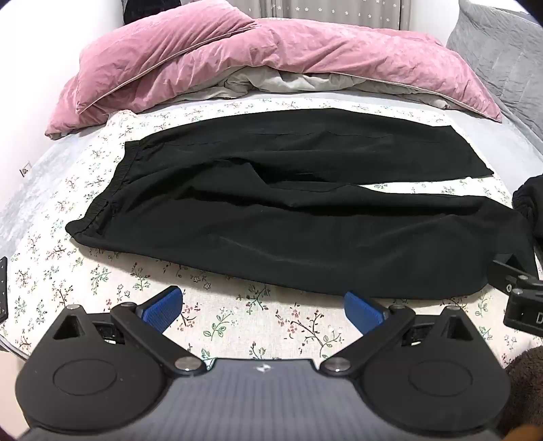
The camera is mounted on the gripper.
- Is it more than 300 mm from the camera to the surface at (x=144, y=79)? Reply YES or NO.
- YES
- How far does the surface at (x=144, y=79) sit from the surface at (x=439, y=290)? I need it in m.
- About 0.932 m
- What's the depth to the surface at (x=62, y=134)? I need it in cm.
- About 67.0 cm
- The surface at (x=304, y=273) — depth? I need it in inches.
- About 12.1 in
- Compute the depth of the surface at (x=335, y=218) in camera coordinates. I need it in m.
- About 0.356 m
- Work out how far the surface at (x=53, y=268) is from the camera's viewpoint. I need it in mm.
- About 327 mm
